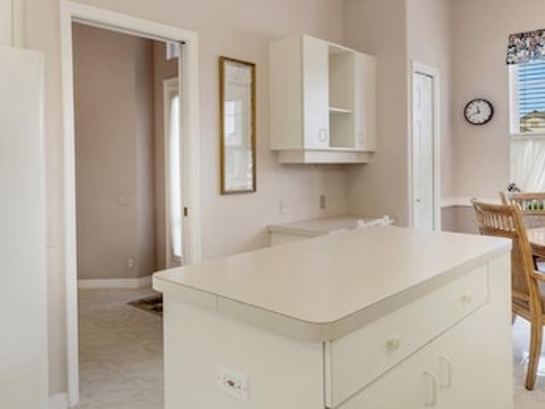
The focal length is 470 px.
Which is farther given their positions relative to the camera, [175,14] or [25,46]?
[175,14]

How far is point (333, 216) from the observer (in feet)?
14.4

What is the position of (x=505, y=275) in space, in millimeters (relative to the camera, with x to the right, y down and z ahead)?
(961, 285, 2095)

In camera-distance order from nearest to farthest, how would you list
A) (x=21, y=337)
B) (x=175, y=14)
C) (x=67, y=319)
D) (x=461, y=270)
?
(x=461, y=270) → (x=21, y=337) → (x=67, y=319) → (x=175, y=14)

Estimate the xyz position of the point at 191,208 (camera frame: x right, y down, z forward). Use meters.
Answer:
(-0.55, 0.02, 3.15)

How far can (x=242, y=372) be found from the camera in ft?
4.22

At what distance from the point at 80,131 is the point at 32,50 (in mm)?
2864

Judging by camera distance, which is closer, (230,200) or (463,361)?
(463,361)

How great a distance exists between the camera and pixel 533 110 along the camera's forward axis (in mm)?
4518

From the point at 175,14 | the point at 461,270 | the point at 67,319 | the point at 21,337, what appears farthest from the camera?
the point at 175,14

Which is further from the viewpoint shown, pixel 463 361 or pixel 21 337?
pixel 21 337

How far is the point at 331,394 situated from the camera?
1139 mm

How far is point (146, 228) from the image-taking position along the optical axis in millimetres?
5015

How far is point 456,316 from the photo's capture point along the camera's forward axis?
1.70 m

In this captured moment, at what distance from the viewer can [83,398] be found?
8.69ft

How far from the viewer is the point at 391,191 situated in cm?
421

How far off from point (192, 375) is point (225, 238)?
6.57 feet

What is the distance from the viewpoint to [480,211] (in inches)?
121

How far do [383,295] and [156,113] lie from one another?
417 centimetres

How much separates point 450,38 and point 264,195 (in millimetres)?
2652

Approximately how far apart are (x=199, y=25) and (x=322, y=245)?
74.1 inches

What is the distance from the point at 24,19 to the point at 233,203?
182 cm

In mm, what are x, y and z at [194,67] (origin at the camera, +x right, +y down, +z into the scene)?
(-530, -924, 3065)
